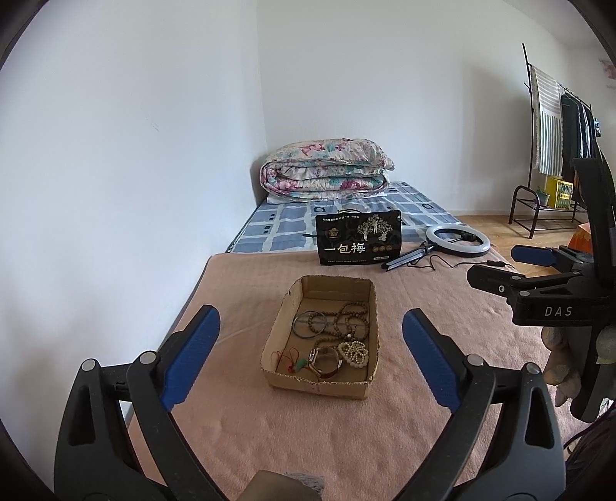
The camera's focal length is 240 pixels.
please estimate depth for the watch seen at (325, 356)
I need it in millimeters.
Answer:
About 381 mm
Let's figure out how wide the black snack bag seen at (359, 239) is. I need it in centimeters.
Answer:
About 15 cm
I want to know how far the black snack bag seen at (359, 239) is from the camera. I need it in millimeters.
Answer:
About 634 mm
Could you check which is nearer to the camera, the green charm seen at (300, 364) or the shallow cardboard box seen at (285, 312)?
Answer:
The green charm
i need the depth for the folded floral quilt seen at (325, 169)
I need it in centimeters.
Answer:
About 124 cm
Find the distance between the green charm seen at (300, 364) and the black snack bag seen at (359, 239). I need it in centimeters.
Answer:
About 37 cm
